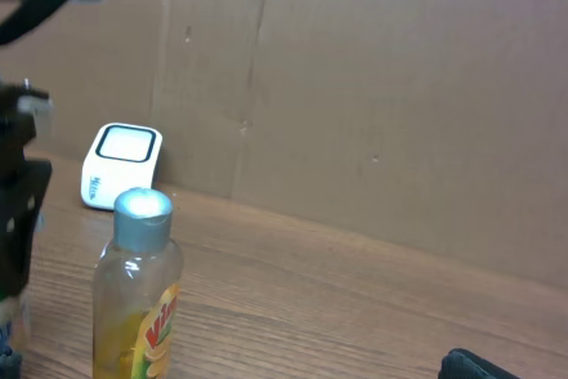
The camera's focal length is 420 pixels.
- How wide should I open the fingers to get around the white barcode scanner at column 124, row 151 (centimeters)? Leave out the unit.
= 8.8
